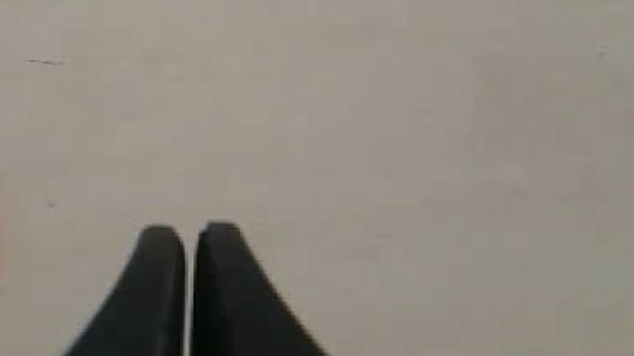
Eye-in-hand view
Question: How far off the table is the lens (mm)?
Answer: 265 millimetres.

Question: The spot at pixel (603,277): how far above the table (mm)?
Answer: 0 millimetres.

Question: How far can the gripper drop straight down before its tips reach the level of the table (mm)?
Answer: 172 millimetres.

